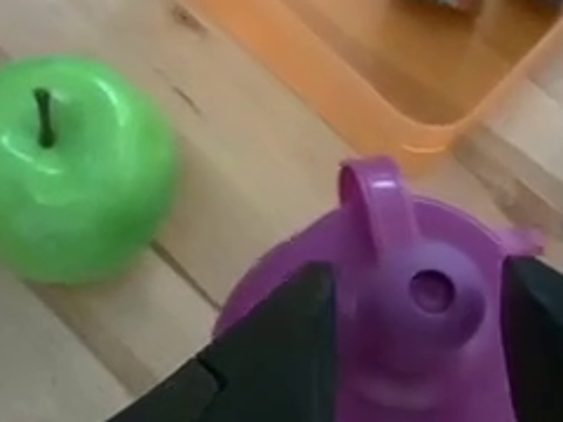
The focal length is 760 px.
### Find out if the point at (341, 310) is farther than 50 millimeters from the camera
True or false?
True

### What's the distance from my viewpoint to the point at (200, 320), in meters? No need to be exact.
0.31 meters

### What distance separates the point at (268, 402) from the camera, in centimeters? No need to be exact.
7 centimeters

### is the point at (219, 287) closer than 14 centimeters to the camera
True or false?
False

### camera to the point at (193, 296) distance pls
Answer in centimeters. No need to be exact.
31 centimeters

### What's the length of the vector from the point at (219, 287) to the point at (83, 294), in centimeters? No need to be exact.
5 centimeters

